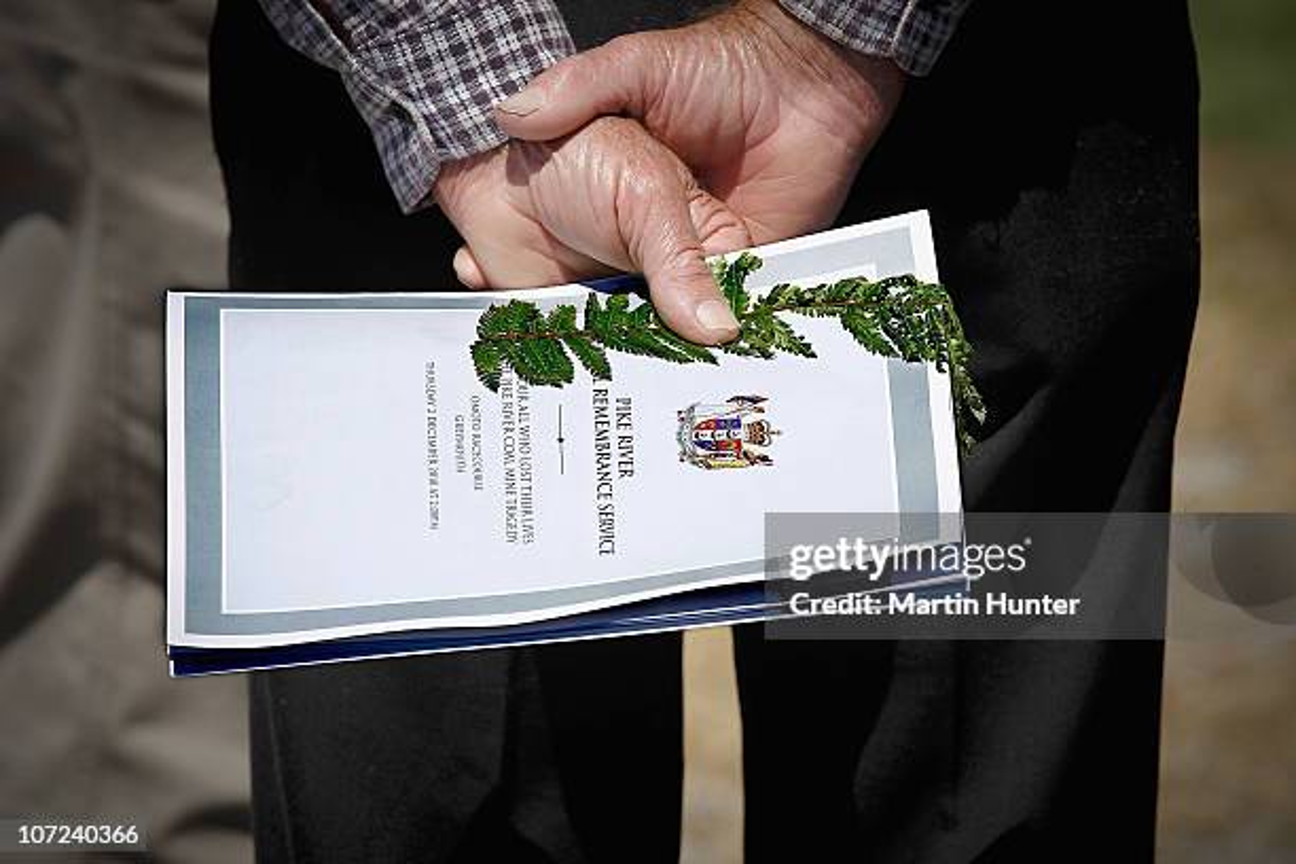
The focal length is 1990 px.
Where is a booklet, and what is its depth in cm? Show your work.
Position in the image: (517, 462)
Endpoints: (168, 507), (949, 399)
Apparent size = √((949 - 168)² + (507 - 399)²) = 788 px
Physical size ≈ 20.5 cm
Distance = focal length × physical size / apparent size = 1990 × 20.5 / 788 = 51.8 cm
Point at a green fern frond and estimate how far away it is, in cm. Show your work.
Position in the image: (761, 333)
Endpoints: (477, 333), (960, 329)
Apparent size = √((960 - 477)² + (333 - 329)²) = 483 px
Physical size ≈ 12.7 cm
Distance = focal length × physical size / apparent size = 1990 × 12.7 / 483 = 52.3 cm
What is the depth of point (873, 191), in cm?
58.5
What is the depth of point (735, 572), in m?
0.516
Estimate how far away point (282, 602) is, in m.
0.511
